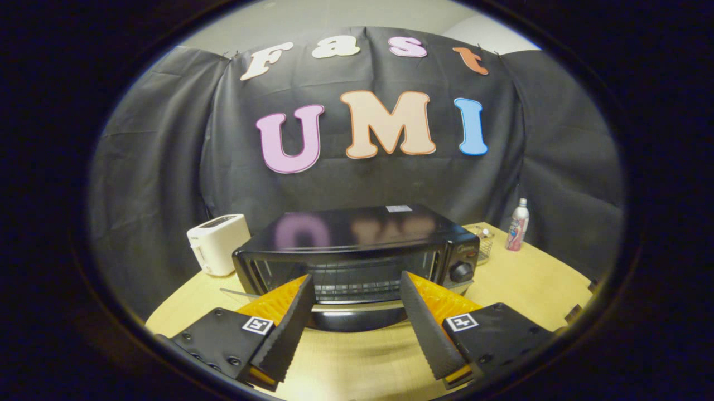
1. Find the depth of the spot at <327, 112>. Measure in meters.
0.603 meters
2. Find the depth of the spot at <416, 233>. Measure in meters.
0.230 meters
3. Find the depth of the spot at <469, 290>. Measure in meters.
0.317 meters
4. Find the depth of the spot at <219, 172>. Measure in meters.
0.659 meters
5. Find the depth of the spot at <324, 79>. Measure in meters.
0.561 meters
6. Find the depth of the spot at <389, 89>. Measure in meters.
0.569 meters
